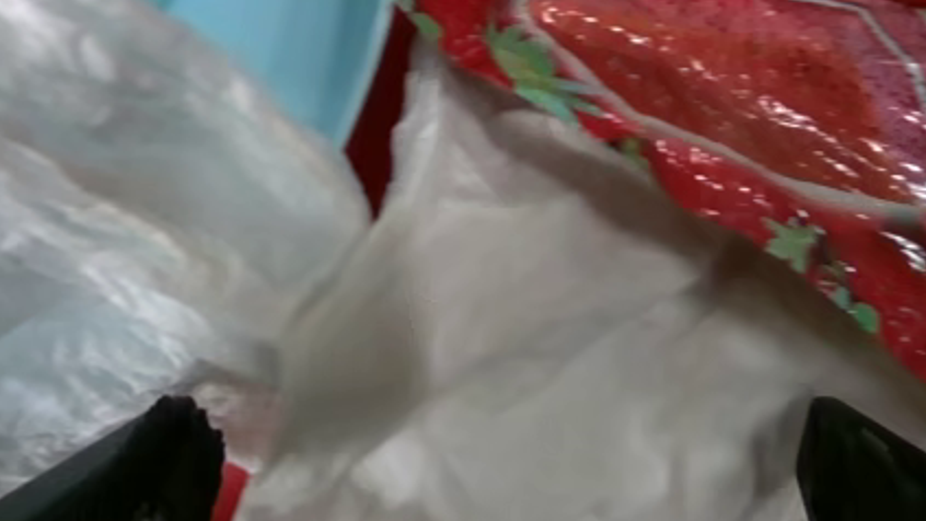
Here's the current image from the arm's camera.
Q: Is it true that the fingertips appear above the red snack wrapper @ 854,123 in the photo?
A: no
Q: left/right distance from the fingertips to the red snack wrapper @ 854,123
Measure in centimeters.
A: 4.5 centimeters right
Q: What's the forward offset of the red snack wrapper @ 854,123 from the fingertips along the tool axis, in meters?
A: 0.013 meters
